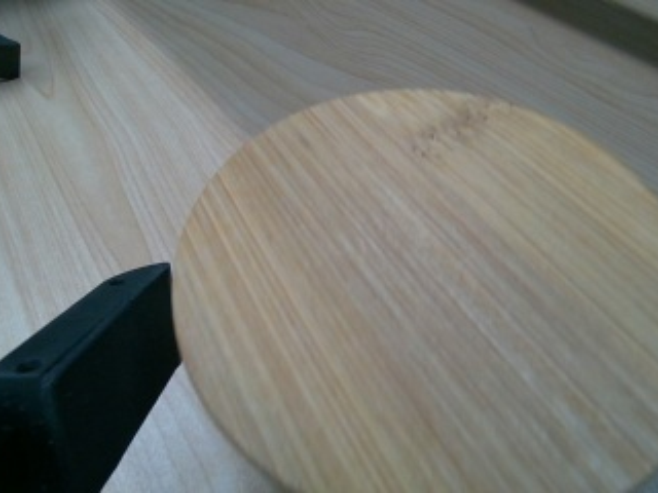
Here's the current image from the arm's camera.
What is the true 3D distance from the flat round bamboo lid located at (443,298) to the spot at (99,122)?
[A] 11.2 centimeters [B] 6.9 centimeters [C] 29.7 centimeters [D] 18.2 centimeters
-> C
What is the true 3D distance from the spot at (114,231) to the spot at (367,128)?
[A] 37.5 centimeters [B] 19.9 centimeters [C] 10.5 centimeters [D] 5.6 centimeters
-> B
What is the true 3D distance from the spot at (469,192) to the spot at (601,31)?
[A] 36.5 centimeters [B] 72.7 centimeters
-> A
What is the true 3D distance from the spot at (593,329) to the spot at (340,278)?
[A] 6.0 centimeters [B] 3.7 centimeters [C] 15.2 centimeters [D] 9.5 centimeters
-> B
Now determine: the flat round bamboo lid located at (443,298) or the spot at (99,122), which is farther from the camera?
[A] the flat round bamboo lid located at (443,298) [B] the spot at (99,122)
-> B
